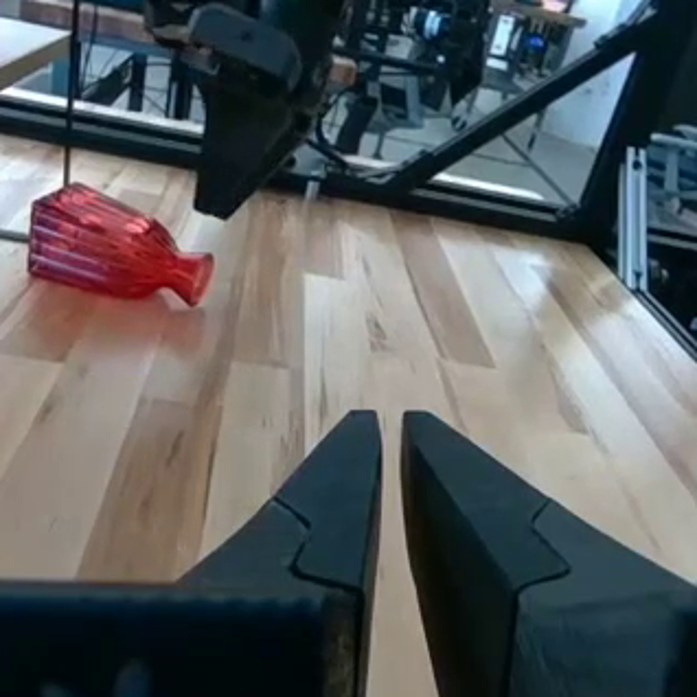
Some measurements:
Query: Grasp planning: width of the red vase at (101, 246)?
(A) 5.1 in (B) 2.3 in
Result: (B) 2.3 in
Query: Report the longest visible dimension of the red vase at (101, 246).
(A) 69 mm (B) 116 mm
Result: (B) 116 mm
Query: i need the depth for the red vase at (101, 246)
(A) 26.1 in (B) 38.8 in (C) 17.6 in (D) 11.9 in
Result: (C) 17.6 in
